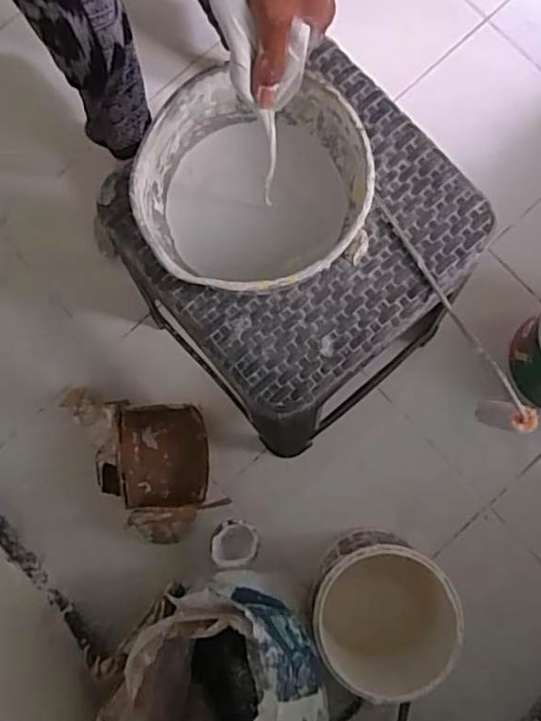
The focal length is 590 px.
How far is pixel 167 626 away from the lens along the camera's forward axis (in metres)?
0.647

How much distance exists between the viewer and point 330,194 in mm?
532

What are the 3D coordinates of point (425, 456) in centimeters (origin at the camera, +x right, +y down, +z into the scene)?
(24.9, 15.4, 95.7)

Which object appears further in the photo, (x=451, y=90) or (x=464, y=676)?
(x=451, y=90)

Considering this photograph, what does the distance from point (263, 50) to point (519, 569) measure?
0.843 metres

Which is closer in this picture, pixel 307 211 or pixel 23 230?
pixel 307 211

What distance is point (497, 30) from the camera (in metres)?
1.061

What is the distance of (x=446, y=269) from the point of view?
524mm

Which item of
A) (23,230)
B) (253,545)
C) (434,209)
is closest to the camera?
(434,209)

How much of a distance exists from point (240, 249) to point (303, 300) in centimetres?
7.4

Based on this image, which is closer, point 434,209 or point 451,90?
point 434,209

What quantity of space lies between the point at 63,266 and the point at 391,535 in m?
0.708

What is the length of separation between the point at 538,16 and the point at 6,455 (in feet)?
4.033

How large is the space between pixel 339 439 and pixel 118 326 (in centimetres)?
42.3

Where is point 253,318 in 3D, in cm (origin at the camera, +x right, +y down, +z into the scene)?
(-1.5, -3.8, 52.7)

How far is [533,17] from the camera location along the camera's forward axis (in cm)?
106.8

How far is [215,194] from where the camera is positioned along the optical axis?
54.2cm

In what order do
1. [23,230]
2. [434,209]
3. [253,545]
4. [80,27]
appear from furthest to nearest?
[23,230], [253,545], [80,27], [434,209]

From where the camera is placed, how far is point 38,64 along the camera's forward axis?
3.496 feet

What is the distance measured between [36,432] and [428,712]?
0.757 m

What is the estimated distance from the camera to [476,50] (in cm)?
108.0

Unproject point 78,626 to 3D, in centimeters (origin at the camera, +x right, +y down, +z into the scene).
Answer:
(-30.0, 41.3, 94.5)

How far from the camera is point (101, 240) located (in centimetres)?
101.5
